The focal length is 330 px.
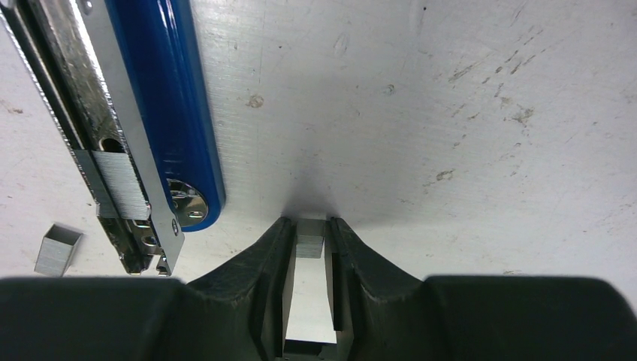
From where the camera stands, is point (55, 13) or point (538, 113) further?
point (538, 113)

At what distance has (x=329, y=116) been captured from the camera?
11.1 centimetres

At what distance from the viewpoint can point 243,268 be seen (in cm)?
8.3

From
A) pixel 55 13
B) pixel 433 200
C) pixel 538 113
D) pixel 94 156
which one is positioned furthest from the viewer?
pixel 433 200

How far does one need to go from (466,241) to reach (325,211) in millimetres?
73

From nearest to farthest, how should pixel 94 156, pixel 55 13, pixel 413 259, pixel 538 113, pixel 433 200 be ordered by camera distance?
pixel 55 13, pixel 94 156, pixel 538 113, pixel 433 200, pixel 413 259

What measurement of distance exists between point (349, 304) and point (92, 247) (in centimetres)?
15.1

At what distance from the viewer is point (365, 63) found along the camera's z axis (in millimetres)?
98

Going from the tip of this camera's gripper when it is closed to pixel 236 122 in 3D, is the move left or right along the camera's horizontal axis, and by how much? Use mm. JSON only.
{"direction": "left", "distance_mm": 24}

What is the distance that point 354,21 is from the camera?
8.9 centimetres

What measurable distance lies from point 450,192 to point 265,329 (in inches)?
3.76

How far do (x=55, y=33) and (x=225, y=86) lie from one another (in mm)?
45

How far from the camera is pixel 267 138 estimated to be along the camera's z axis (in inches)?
4.61

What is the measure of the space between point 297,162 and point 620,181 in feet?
0.432

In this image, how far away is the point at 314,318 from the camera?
0.717 ft

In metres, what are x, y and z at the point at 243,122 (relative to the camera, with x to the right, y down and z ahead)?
(-0.025, -0.020, 0.112)

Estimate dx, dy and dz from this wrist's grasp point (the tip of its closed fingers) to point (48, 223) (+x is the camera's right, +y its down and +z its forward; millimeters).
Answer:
(-122, 2, 1)

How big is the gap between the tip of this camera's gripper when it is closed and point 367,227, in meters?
0.027

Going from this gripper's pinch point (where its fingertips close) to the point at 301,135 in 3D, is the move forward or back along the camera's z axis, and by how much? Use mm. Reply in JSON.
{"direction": "back", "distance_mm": 33}

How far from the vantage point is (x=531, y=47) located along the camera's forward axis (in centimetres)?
9.4

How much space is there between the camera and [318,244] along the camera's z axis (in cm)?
14.4

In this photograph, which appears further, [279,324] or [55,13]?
[279,324]

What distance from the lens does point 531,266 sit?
0.175 meters

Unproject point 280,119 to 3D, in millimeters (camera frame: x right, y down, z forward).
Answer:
(-12, -21, 111)

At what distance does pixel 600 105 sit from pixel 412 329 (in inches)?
4.55

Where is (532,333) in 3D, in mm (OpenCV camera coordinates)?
(20, 14, 30)
